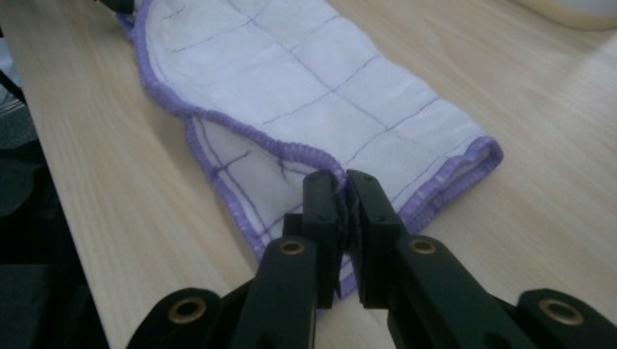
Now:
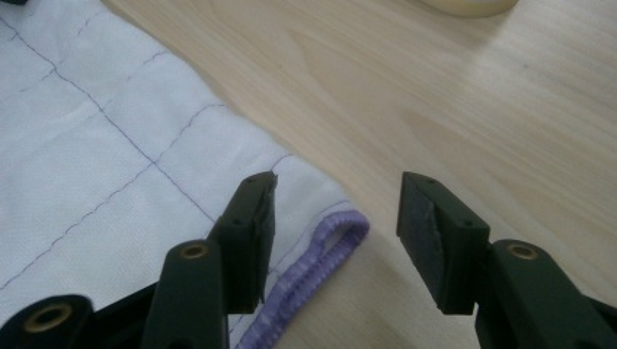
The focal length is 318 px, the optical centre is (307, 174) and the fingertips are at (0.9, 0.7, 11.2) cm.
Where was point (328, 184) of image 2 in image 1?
[472, 122]
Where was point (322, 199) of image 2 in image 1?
[470, 130]
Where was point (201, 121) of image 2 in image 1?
[375, 64]
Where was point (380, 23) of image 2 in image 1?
[504, 25]
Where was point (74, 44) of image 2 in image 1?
[270, 3]
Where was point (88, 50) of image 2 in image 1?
[281, 8]
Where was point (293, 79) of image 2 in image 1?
[431, 55]
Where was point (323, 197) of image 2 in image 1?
[471, 128]
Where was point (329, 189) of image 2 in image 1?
[473, 125]
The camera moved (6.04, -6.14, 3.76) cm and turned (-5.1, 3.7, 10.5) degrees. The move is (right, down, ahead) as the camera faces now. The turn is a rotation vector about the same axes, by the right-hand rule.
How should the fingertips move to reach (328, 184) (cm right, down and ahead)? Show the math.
Same point in image 1: (472, 122)
Lens distortion: small
With the camera's turn undone = (472, 122) rotated by (5.1, -3.7, -10.5) degrees = (436, 67)
Shift in y = 67 - 184 = -117 px
Pixels from centre = 67 - 174 = -107 px
Depth = (focal length * move down - pixels from centre * move ahead) / shift = (318 * (-6.14) - (-107) * 3.76) / (-117) = (-1952.52 - (-402.32)) / (-117) = -1550.2 / (-117) = 13.2 cm
Right of the camera = (x - centre x) * depth / focal length = (328 - 307) * 13.2 / 318 = 0.9 cm
Down from the camera = (y - centre y) * depth / focal length = (184 - 174) * 13.2 / 318 = 0.4 cm
Offset = (right, down, depth) - fingertips = (0.9, 0.4, 13.2) - (0.9, 0.7, 11.2) = (0.0, -0.3, 2.0) cm
If I closed now, would that point be between the fingertips? no
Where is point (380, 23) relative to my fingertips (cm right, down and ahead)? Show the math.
Same point in image 1: (504, 25)
Lens distortion: small
With the camera's turn undone = (504, 25) rotated by (5.1, -3.7, -10.5) degrees = (453, -38)
Shift in x = 453 - 380 = 73 px
Pixels from centre = 453 - 307 = 146 px
Depth = (focal length * move right - pixels from centre * move ahead) / shift = (318 * 6.04 - 146 * 3.76) / 73 = (1920.72 - 548.96) / 73 = 1371.76 / 73 = 18.8 cm
Right of the camera = (x - centre x) * depth / focal length = (380 - 307) * 18.8 / 318 = 4.3 cm
Down from the camera = (y - centre y) * depth / focal length = (23 - 174) * 18.8 / 318 = -8.9 cm
Offset = (right, down, depth) - fingertips = (4.3, -8.9, 18.8) - (0.9, 0.7, 11.2) = (3.4, -9.6, 7.6) cm
If I closed now, would that point be between the fingertips? no
